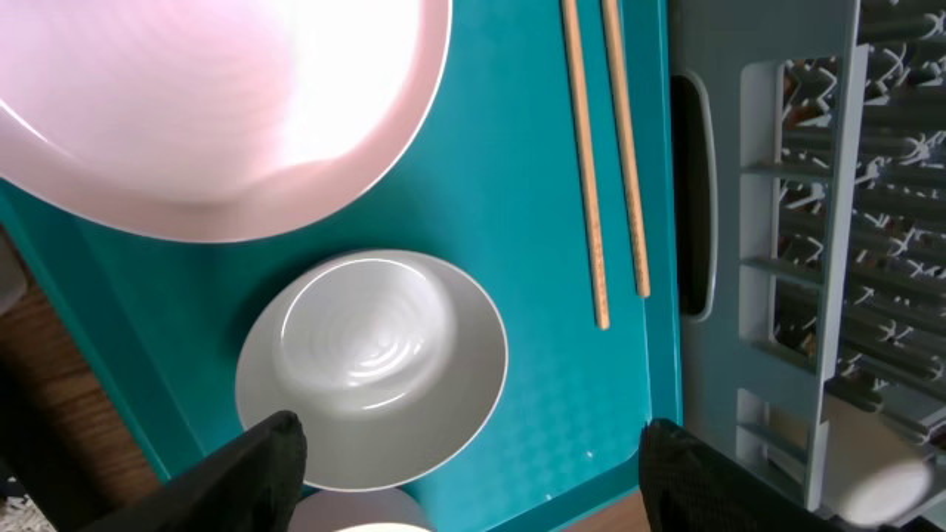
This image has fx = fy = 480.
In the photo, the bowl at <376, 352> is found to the left of the gripper.
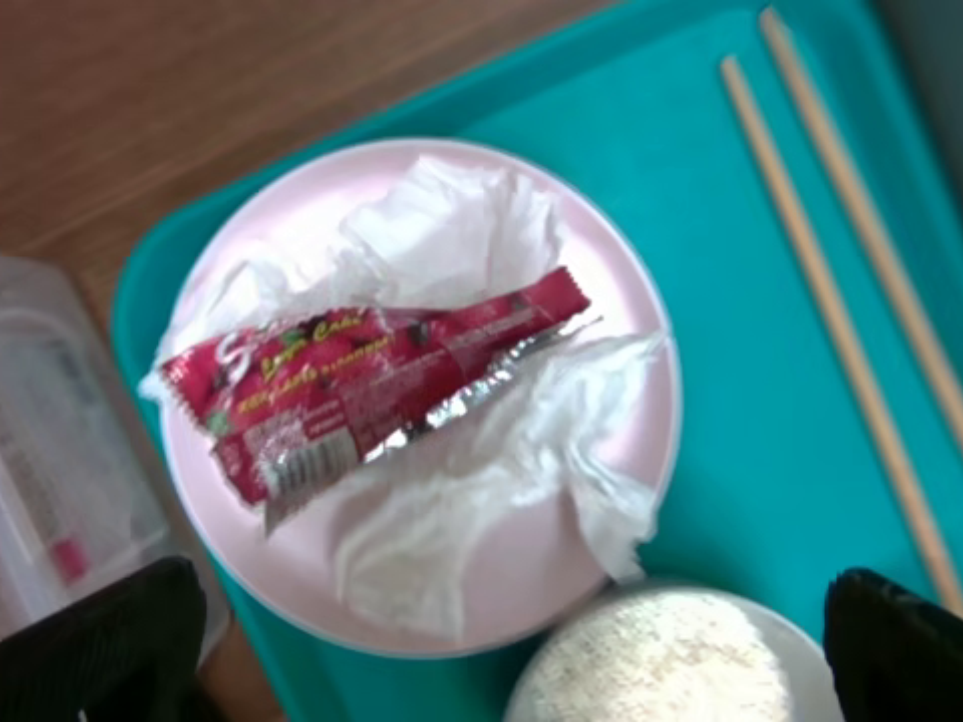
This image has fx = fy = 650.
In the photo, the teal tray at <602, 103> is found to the right of the gripper.
